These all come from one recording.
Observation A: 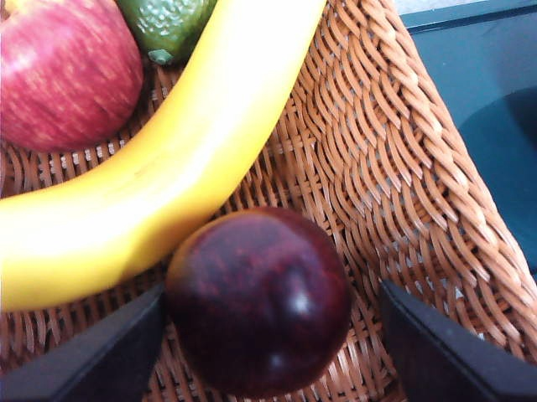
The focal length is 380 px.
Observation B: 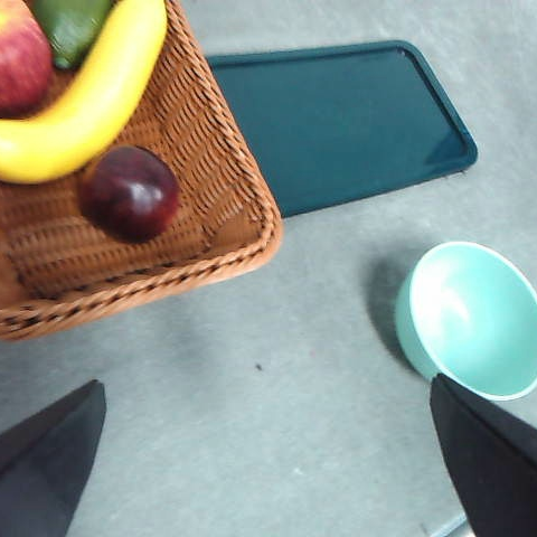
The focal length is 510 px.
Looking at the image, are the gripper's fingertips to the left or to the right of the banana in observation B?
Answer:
right
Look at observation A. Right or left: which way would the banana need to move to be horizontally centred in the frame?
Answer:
right
